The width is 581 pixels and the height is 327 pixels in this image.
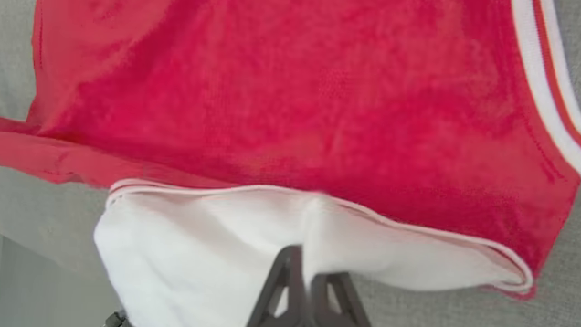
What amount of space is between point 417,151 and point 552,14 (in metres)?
0.075

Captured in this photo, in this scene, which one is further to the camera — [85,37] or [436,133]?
[85,37]

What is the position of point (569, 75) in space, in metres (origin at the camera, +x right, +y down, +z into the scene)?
(0.109, -0.034, 0.180)

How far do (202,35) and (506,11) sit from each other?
175mm

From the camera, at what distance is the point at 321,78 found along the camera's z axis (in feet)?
0.806

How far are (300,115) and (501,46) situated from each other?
0.339 ft

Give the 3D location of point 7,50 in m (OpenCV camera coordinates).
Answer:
(-0.266, -0.106, 0.432)

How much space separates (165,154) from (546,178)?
8.87 inches

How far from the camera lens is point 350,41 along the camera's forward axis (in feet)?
0.779

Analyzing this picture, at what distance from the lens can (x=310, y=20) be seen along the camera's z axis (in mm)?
251

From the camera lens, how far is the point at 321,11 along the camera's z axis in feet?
0.814

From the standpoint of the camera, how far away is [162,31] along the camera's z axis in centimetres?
30.2

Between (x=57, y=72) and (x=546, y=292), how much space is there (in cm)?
37.1

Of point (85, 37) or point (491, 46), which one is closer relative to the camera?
point (491, 46)

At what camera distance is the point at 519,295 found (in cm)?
17.7

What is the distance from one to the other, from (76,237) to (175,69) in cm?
17.3

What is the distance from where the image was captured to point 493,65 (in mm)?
197

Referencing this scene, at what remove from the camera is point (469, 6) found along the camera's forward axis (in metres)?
0.205

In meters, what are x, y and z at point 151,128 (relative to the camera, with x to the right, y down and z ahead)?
(-0.096, -0.024, 0.314)

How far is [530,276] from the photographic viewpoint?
6.92 inches

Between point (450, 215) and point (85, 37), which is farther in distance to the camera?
point (85, 37)
